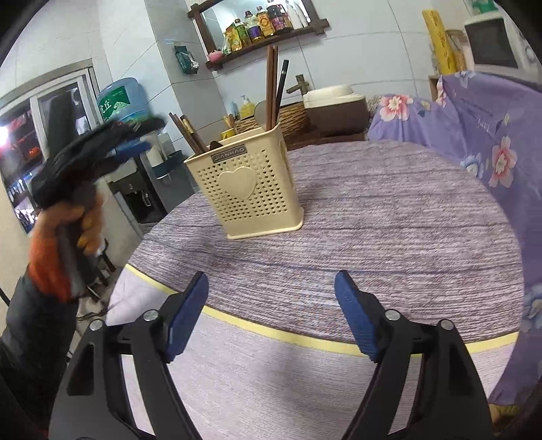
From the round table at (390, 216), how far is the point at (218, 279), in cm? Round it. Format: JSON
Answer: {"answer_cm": 26}
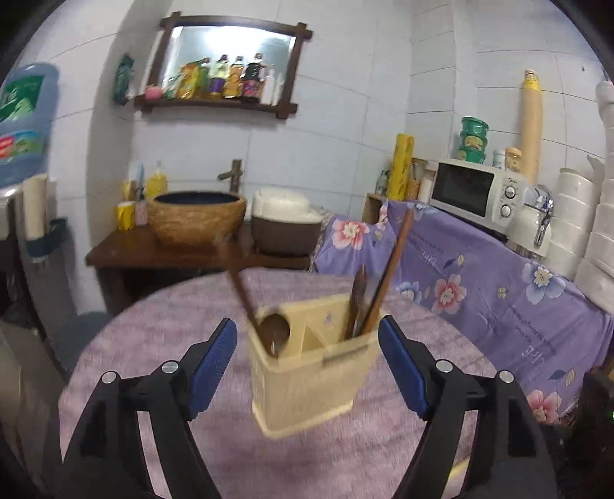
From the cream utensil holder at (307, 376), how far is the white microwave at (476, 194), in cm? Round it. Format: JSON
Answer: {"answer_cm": 94}
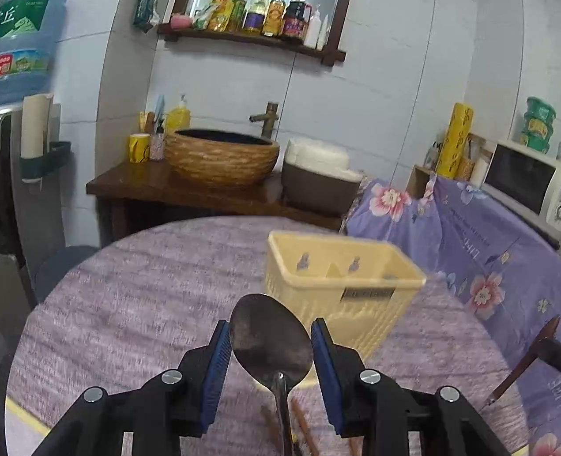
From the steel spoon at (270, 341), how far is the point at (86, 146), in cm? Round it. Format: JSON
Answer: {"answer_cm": 88}
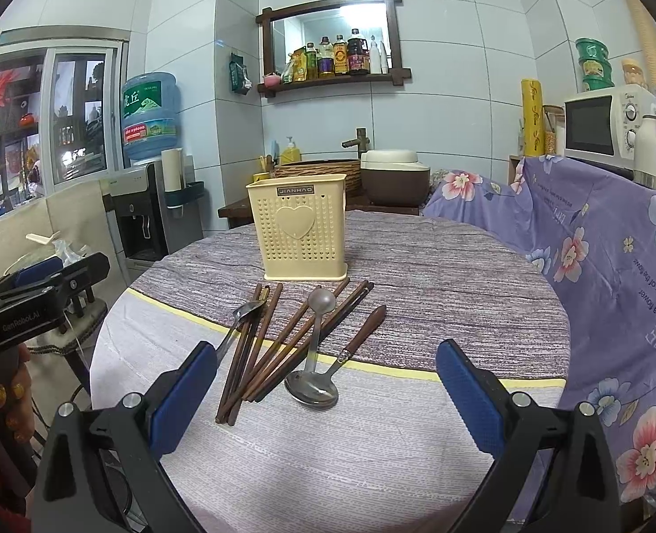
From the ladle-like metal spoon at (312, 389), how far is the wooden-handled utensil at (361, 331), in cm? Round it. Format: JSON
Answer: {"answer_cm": 10}
